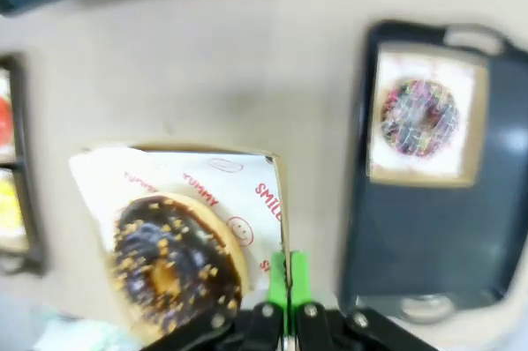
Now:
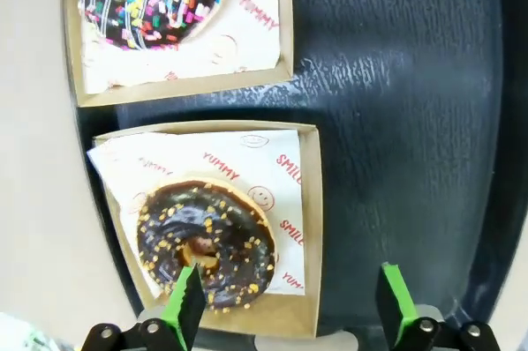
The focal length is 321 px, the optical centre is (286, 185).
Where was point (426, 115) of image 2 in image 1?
[499, 191]
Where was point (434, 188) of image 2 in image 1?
[497, 222]
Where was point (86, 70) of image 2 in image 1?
[374, 158]
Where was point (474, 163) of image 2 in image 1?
[512, 212]
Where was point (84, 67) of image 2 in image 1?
[373, 156]
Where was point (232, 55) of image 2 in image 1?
[441, 164]
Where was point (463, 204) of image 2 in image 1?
[506, 229]
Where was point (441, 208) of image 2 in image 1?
[497, 231]
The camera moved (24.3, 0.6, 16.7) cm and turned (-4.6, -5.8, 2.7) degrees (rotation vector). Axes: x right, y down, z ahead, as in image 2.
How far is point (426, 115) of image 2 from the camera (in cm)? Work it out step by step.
Match in image 1: (499, 191)
Lens distortion: too large to triangulate
Depth ≈ 16.9 cm
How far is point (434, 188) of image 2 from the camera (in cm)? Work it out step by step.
Match in image 1: (497, 222)
Lens distortion: too large to triangulate
Depth ≈ 18.6 cm
